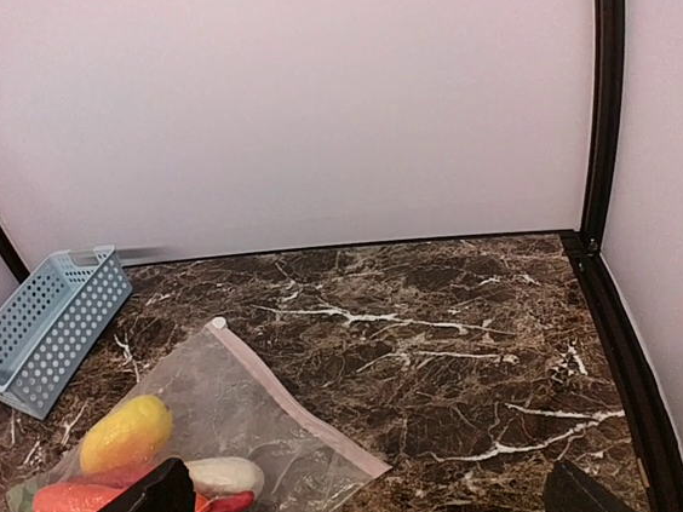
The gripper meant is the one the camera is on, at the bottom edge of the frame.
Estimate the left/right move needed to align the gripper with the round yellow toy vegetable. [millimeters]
211 left

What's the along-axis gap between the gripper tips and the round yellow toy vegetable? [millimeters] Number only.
155

